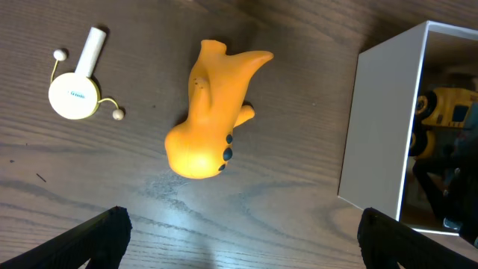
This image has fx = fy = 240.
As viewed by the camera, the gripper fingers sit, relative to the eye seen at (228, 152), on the right.
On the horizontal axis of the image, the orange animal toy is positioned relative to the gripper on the left.
